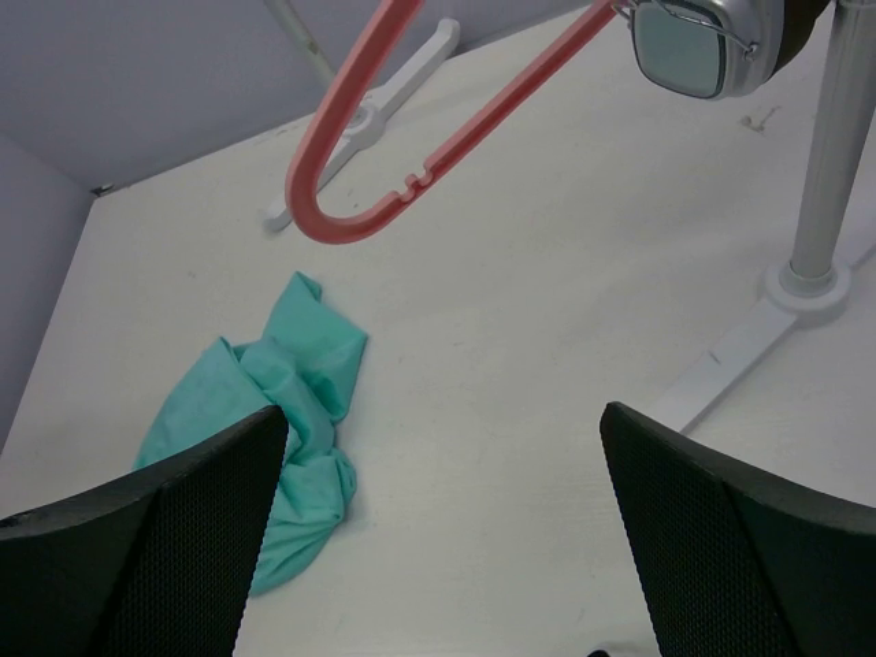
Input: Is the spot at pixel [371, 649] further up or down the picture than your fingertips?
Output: down
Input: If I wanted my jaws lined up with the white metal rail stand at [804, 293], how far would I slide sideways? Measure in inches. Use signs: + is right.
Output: 10
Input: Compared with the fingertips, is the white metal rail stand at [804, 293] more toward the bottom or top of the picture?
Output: top
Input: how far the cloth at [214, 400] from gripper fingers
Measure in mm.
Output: 437
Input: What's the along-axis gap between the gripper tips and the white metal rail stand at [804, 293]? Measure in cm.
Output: 19
